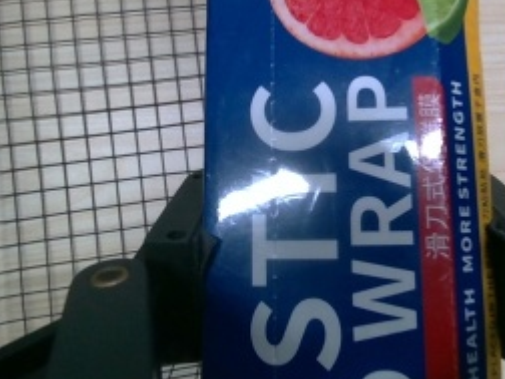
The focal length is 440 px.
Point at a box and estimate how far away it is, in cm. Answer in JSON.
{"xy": [349, 321], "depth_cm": 7.2}
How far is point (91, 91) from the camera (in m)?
0.233
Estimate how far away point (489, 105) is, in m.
0.261
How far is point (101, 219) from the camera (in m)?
0.230
